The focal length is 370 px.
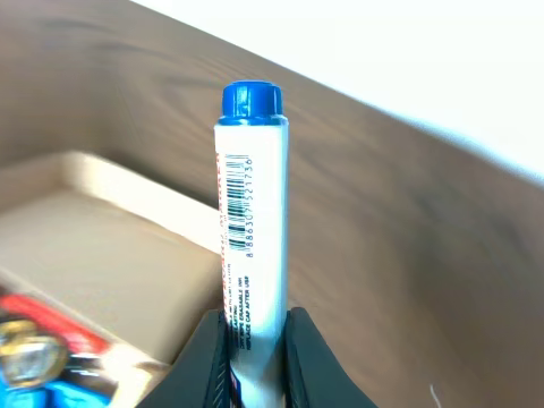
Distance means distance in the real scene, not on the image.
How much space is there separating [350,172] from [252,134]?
36.3cm

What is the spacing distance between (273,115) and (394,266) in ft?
1.107

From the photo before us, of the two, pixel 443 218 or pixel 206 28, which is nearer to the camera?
pixel 443 218

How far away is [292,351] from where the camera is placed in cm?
7.1

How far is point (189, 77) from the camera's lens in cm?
46.4

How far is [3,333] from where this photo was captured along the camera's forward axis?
11.57 inches

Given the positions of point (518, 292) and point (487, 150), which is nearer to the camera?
point (518, 292)

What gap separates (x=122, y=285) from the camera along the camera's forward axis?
27.9cm

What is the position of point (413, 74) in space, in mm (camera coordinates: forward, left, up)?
(398, -151, 139)

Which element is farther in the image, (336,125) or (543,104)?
(336,125)

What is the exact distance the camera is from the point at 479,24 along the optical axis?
0.329 m

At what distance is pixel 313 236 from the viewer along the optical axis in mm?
383

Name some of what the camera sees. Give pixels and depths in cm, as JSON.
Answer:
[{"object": "blue cap", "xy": [252, 101], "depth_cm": 6.7}, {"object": "pale wall", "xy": [513, 57], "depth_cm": 33.5}]

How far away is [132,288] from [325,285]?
0.181 meters

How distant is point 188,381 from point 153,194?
31.4 cm

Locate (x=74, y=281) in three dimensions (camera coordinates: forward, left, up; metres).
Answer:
(0.255, 0.141, -0.055)

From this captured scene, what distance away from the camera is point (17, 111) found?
16.88 inches

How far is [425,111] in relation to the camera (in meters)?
0.428
